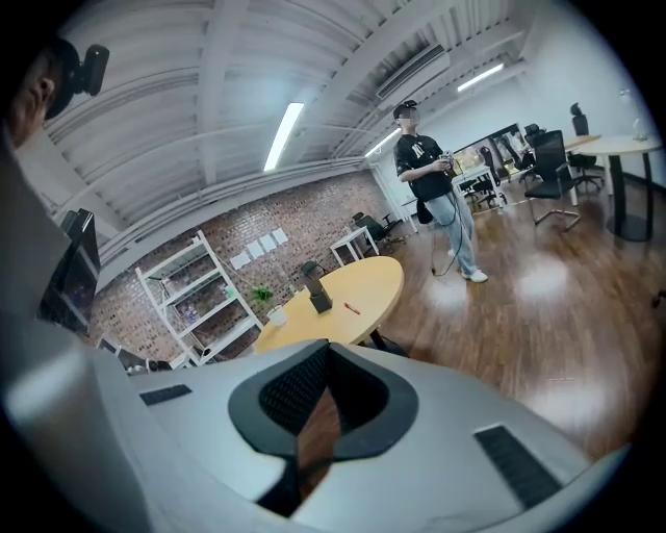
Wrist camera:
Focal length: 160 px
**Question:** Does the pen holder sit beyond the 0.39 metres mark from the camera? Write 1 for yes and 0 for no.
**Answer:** 1

